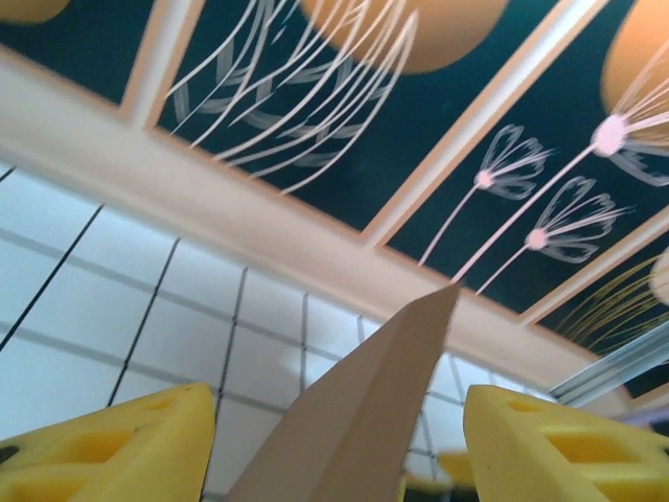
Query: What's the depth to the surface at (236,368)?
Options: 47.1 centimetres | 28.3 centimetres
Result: 47.1 centimetres
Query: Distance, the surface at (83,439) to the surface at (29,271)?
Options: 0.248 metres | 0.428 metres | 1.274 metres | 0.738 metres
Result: 0.428 metres
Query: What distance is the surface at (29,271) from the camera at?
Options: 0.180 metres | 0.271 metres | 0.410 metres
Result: 0.410 metres
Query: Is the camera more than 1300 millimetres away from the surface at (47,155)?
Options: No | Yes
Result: No
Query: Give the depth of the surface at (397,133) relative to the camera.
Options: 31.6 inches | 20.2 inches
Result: 20.2 inches
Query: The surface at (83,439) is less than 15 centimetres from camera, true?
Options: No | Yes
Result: Yes
